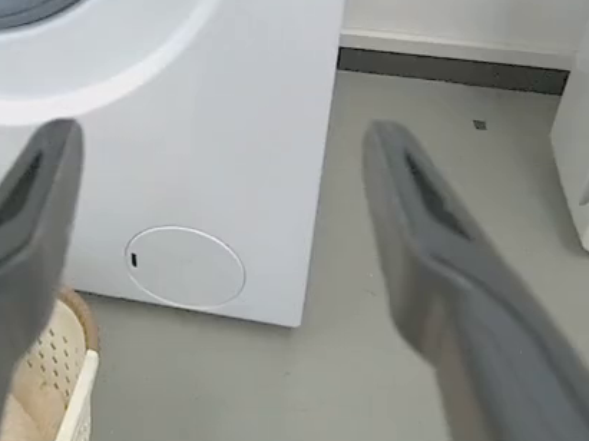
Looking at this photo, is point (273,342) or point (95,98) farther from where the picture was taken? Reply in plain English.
Of point (273,342) and point (95,98), the one with the larger depth is point (273,342).
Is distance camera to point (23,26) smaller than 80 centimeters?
Yep
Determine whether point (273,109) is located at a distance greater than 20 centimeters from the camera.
Yep
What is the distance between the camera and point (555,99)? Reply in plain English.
The camera sees point (555,99) at a depth of 105.5 centimeters.
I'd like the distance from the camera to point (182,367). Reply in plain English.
Looking through the camera, point (182,367) is about 68.6 centimeters away.
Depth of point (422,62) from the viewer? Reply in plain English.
Point (422,62) is at a depth of 104.0 centimeters.
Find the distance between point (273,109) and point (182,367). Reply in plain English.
The actual distance between point (273,109) and point (182,367) is close to 29.2 centimeters.
